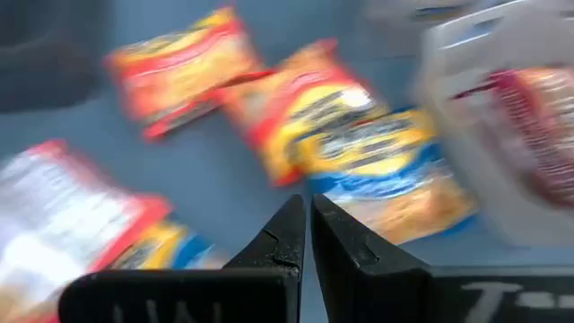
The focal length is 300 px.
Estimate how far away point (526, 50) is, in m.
0.27
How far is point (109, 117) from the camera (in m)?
0.28
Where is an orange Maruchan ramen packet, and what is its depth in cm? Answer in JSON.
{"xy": [170, 67], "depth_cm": 25.1}
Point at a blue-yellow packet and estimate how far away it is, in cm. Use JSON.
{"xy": [373, 164], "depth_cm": 23.4}
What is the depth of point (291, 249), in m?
0.07
